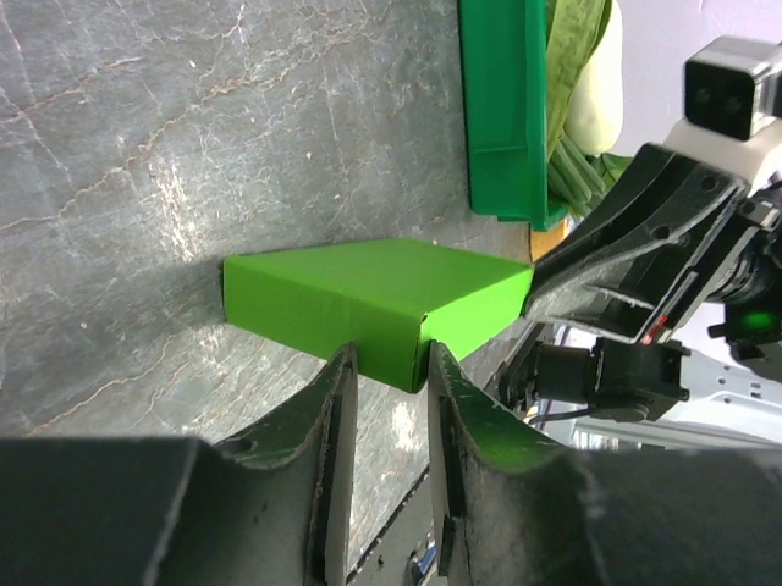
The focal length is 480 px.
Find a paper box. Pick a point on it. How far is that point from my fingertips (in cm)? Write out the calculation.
Where the fingertips would meet: at (390, 356), depth ≈ 14.9 cm
Paper box: at (395, 296), depth ≈ 15.1 cm
Forward = object depth - fingertip depth = 15.1 - 14.9 = 0.2 cm
Right of the fingertips ≈ 0.1 cm
Down from the fingertips ≈ -1.9 cm
Total distance = √(forward² + right² + down²) = √(0.2² + 0.1² + (-1.9)²) = 1.9 cm
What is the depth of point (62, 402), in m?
0.130
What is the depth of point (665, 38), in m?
0.631
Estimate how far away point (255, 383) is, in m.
0.192
